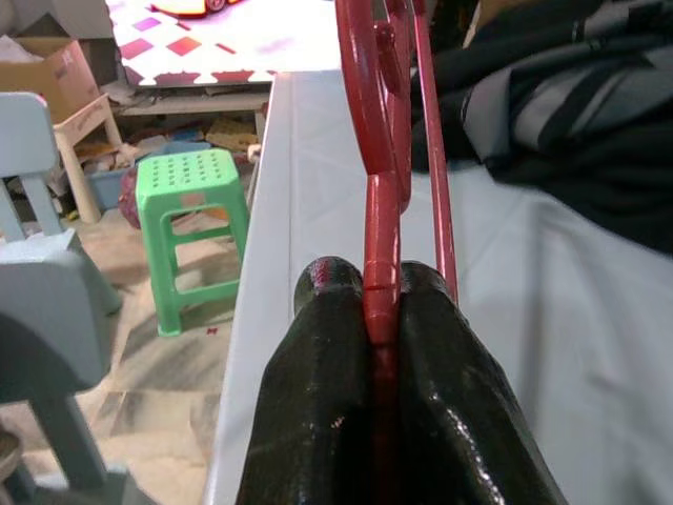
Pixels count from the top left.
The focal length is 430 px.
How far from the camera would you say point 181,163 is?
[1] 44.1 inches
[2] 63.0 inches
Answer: [1] 44.1 inches
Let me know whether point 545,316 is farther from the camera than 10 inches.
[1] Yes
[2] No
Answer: [2] No
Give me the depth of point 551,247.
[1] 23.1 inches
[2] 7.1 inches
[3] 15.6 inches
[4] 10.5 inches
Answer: [4] 10.5 inches
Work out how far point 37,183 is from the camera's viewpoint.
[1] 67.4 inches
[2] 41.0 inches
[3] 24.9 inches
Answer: [2] 41.0 inches
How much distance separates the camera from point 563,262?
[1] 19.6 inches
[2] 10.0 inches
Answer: [2] 10.0 inches
